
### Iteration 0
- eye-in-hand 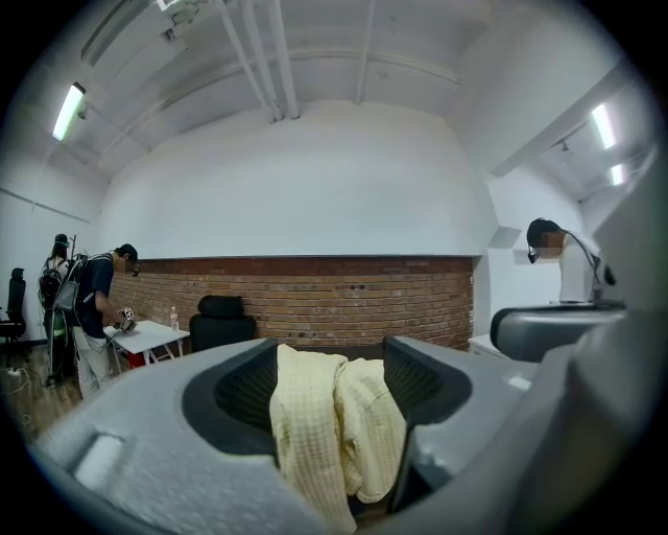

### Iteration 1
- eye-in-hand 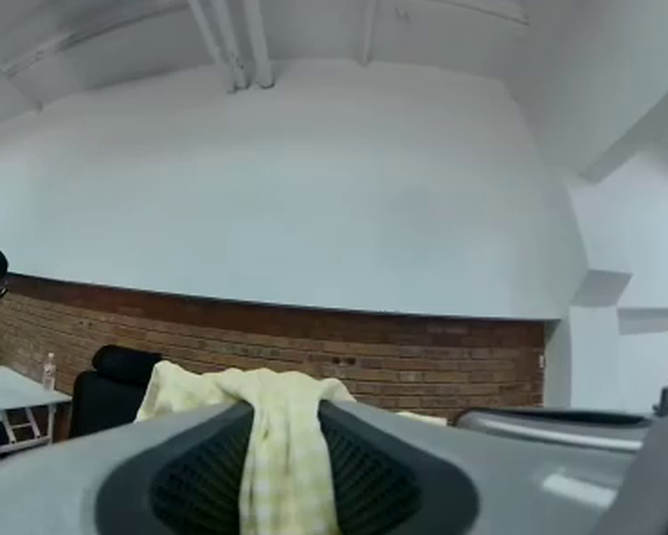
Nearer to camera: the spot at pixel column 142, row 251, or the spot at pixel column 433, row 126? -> spot at pixel column 142, row 251
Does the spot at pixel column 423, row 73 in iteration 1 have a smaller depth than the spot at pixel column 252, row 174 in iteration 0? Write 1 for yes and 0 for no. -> 0
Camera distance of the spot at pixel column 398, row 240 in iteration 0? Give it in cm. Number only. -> 110.5
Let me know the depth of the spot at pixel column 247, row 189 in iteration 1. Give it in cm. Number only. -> 133.1
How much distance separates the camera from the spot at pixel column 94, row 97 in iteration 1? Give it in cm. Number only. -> 149.8
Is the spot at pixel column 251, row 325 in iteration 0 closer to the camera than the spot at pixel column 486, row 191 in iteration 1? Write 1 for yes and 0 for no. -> 1
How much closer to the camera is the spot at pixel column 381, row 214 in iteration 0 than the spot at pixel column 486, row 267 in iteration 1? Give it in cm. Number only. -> 19.5
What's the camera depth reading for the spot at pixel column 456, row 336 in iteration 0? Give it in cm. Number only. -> 114.9
